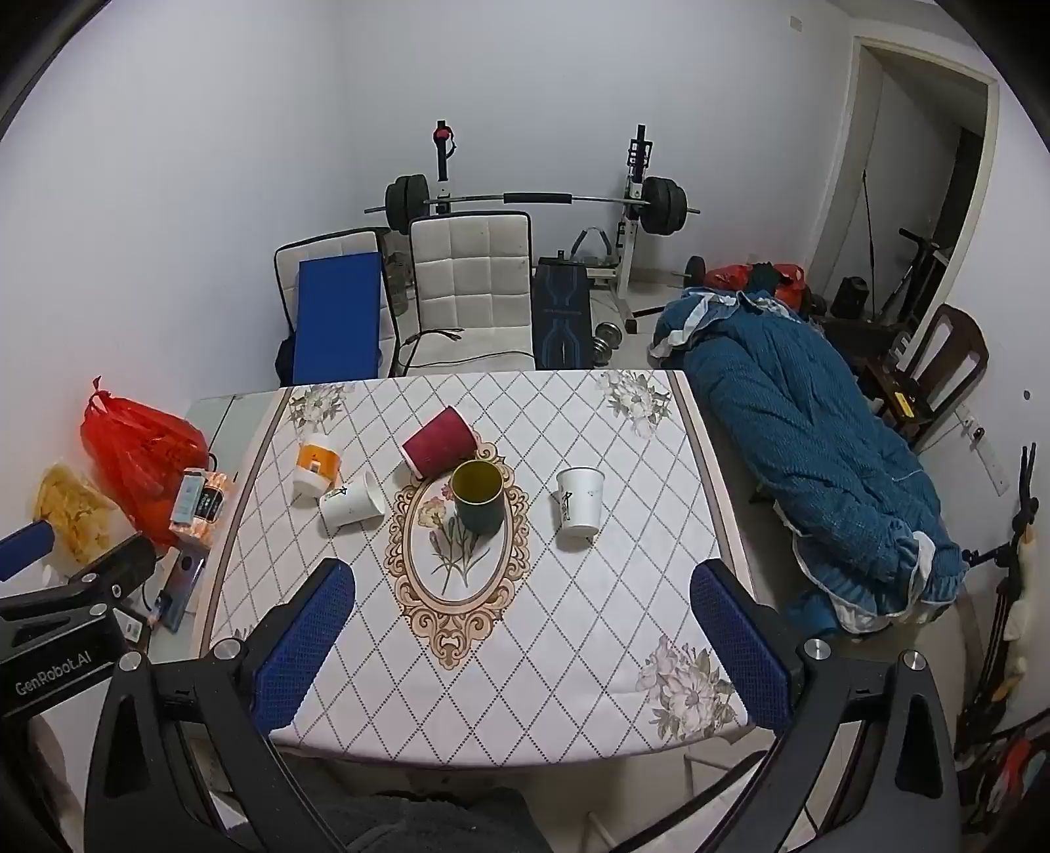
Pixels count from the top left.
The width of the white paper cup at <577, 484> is 6.3 centimetres.
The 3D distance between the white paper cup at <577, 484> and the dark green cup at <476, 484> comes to 14.9 centimetres.
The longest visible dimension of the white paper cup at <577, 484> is 10.1 centimetres.
